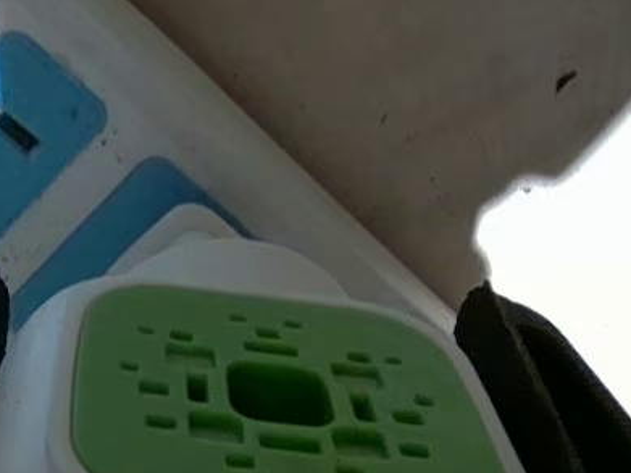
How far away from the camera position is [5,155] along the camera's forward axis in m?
0.192

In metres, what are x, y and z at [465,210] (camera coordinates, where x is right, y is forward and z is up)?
(0.030, 0.226, 0.005)

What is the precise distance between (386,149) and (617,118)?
4.7cm

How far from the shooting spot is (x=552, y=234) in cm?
23.1

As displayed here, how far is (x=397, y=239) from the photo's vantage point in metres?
0.226

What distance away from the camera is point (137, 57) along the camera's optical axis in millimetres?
197

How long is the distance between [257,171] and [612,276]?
83 mm

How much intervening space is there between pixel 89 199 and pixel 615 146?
4.22 inches

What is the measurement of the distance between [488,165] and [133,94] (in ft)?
0.243

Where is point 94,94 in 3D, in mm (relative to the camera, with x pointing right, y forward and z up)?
(-41, 195, 26)

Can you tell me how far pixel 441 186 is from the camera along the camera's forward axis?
0.732ft

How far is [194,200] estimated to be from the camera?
20.2cm

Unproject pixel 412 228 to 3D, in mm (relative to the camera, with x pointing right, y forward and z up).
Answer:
(20, 226, 1)

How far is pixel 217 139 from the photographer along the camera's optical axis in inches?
7.95

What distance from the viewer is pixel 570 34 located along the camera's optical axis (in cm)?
21.7

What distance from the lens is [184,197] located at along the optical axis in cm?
20.2

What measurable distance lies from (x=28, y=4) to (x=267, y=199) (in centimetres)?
5.7
